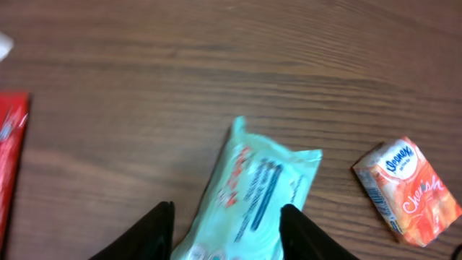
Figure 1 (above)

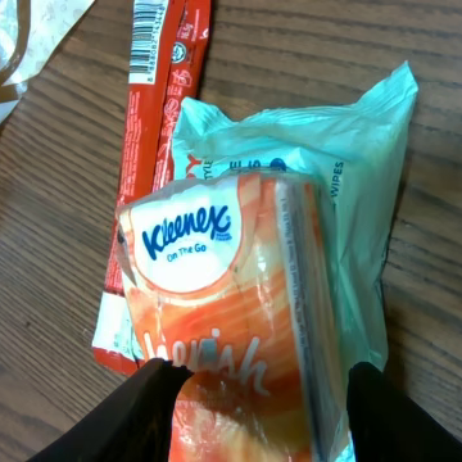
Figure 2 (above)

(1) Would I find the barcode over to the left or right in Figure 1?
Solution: right
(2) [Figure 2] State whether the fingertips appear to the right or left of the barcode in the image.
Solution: right
